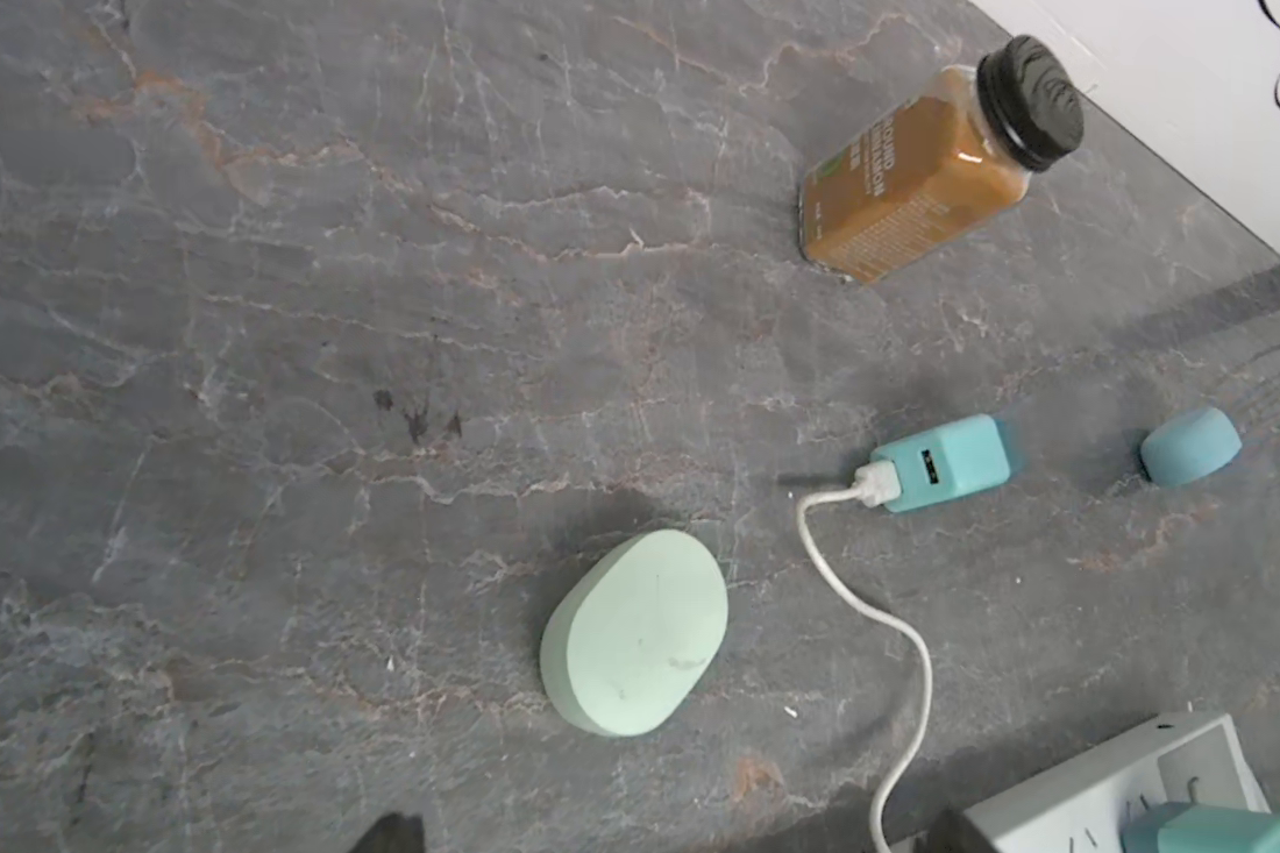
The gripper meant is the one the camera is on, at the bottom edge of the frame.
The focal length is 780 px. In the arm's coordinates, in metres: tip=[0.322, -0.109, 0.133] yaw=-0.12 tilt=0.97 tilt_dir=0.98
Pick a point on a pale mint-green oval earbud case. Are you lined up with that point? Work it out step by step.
Pale mint-green oval earbud case: pixel (631, 635)
Where the gripper would land if lowered vertically: (383, 767)
Gap right in the image ≈ 0.056 m
Gap up in the image ≈ 0.030 m
Image right, in the arm's axes = (cos(yaw), sin(yaw)) = (cos(-0.12), sin(-0.12)) = (0.993, -0.120)
Image up, in the arm's axes = (-sin(yaw), cos(yaw)) = (0.120, 0.993)
Move = gap right × image right + gap up × image up = 0.056 × (0.993, -0.120) + 0.030 × (0.120, 0.993) = (0.059, 0.023) m
New position = tip + move = (0.322, -0.109) + (0.059, 0.023) = (0.381, -0.086) m
Length of the move = √(0.059² + 0.023²) = 0.063 m
Lined up (within 0.02 m)? 0.063 ≥ 0.02, so no
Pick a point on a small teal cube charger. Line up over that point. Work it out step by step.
Small teal cube charger: pixel (938, 462)
Where the gripper would land if lowered vertically: (383, 767)
Gap right in the image ≈ 0.184 m
Gap up in the image ≈ 0.093 m
Image right, in the arm's axes = (cos(yaw), sin(yaw)) = (cos(-0.12), sin(-0.12)) = (0.993, -0.120)
Image up, in the arm's axes = (-sin(yaw), cos(yaw)) = (0.120, 0.993)
Move = gap right × image right + gap up × image up = 0.184 × (0.993, -0.120) + 0.093 × (0.120, 0.993) = (0.194, 0.070) m
New position = tip + move = (0.322, -0.109) + (0.194, 0.070) = (0.516, -0.039) m
Length of the move = √(0.194² + 0.070²) = 0.206 m
Already lined up (within 0.02 m)? 0.206 ≥ 0.02, so no
